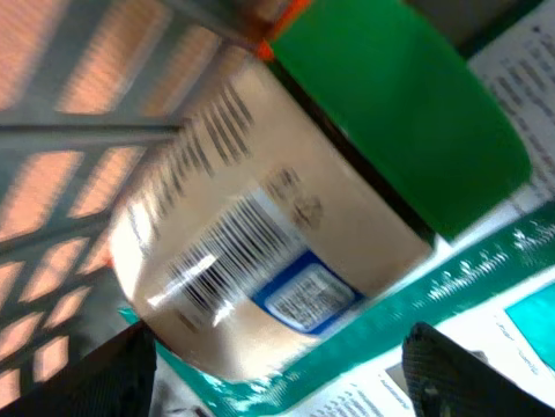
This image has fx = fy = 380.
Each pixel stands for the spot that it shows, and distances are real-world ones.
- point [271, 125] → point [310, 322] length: 4 cm
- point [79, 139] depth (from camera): 8 cm
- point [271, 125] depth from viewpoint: 7 cm
